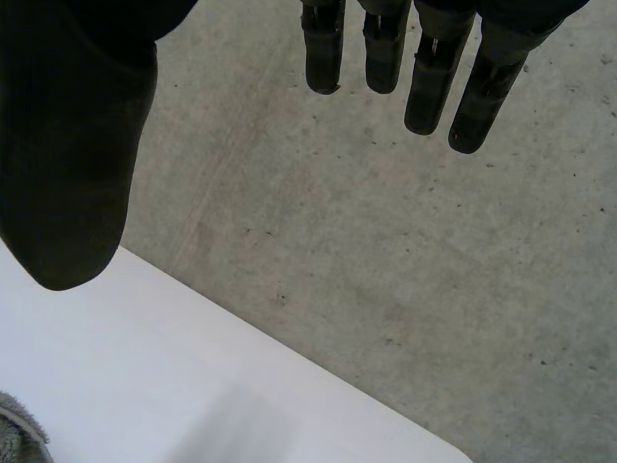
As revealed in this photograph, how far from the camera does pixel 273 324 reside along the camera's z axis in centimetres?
72.6

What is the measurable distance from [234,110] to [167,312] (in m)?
0.359

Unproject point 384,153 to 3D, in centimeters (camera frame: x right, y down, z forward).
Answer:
(12.5, -12.9, 65.1)

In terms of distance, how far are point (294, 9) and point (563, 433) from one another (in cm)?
84.1

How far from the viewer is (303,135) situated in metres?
0.670

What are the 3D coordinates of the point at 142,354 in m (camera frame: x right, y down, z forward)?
(-0.218, 0.162, 0.515)

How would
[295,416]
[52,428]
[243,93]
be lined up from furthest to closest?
1. [243,93]
2. [295,416]
3. [52,428]

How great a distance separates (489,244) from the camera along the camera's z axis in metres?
0.642

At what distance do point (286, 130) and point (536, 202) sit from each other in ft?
1.383

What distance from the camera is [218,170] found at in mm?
705

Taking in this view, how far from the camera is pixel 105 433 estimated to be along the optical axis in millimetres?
390

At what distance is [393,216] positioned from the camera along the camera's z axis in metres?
0.662

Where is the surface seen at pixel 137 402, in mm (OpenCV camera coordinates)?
(-193, 193, 441)

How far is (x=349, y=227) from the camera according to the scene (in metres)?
0.678

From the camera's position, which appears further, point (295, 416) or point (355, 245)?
point (355, 245)

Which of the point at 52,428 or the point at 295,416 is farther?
the point at 295,416

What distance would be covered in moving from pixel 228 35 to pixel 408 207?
423 millimetres

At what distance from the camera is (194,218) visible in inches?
28.54

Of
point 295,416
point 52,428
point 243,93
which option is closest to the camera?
point 52,428

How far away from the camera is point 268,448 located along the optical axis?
474 millimetres

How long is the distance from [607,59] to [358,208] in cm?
42.7

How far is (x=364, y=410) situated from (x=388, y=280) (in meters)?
0.219
